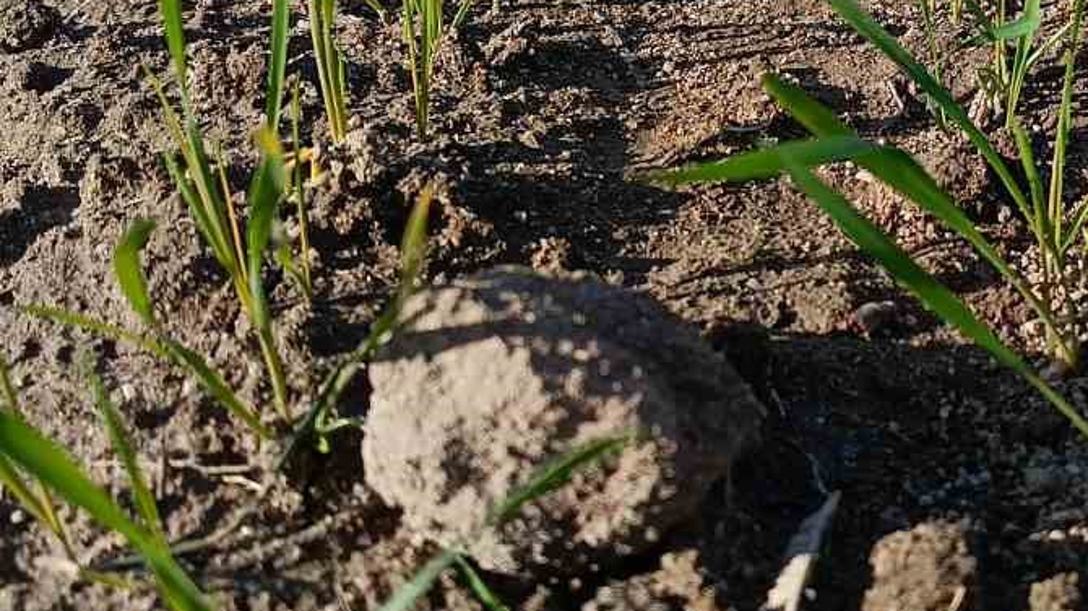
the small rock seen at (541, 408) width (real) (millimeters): 61
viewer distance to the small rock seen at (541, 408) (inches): 12.9
